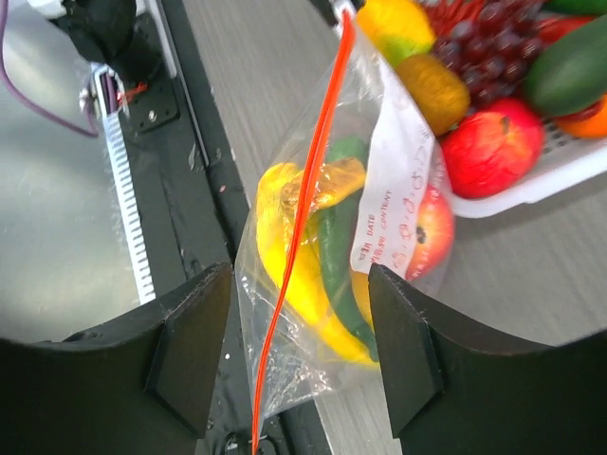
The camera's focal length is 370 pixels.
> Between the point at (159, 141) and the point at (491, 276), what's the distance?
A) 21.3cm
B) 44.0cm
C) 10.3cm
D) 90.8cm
B
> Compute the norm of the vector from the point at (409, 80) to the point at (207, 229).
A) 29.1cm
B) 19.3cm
A
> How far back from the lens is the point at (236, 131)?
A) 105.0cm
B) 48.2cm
B
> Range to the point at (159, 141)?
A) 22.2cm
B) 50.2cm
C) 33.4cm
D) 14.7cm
B
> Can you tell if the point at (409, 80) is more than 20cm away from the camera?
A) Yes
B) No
A
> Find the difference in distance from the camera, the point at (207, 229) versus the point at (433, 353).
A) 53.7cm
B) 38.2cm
B
